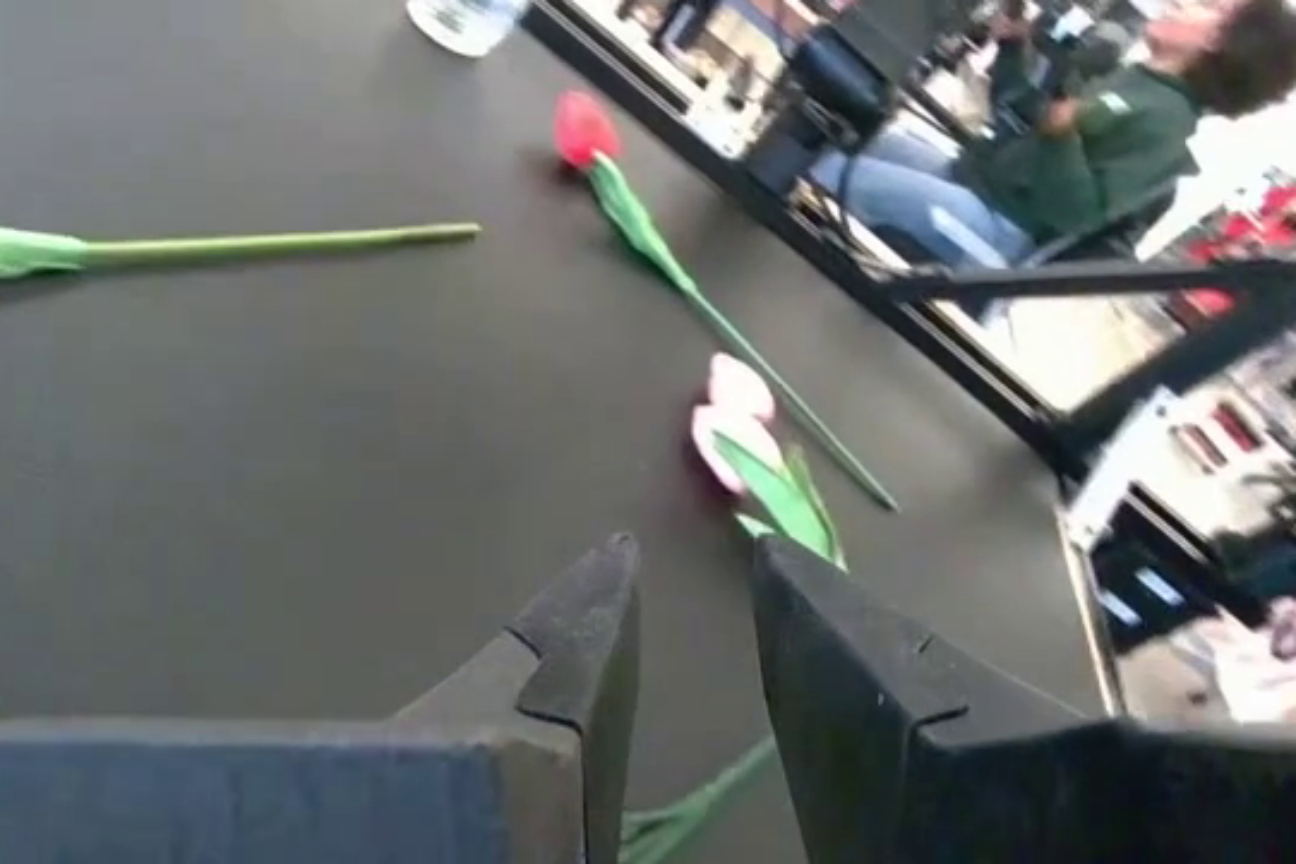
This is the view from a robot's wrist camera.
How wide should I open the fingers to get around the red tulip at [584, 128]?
3.9 cm
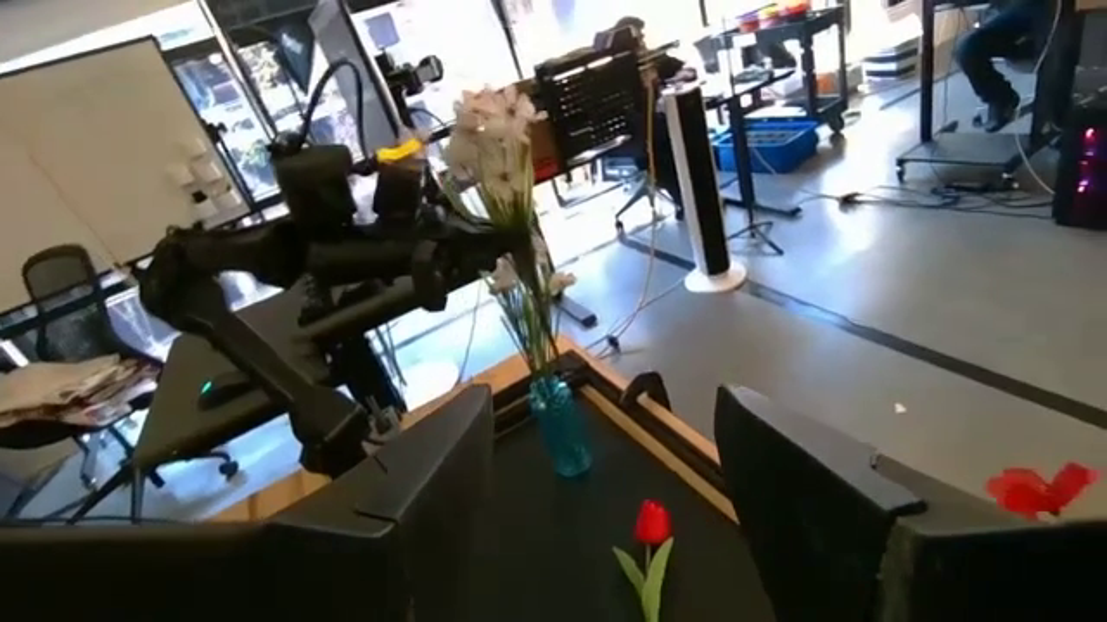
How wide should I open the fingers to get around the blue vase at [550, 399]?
5.4 cm
